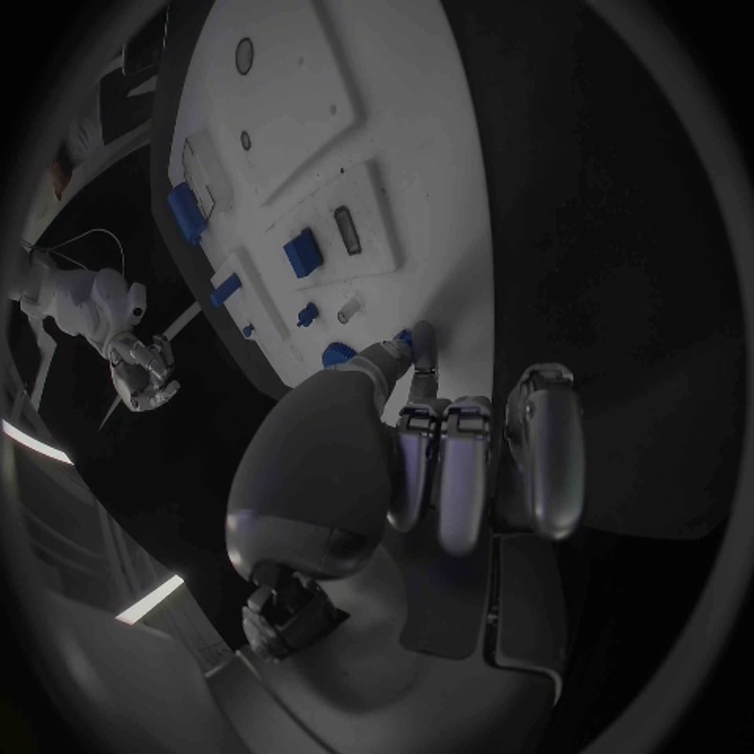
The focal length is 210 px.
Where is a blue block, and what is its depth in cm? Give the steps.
Location: (305, 258)
Opposite edges: (296, 237), (311, 270)
Apparent span = √((311 - 296)² + (270 - 237)²) = 36 px
True span ≈ 2.0 cm
Distance from the camera = focal length × true span / apparent span = 210 × 2.0 / 36 = 11.7 cm
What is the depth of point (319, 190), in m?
0.103
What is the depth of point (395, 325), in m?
0.154
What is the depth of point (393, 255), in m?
0.110
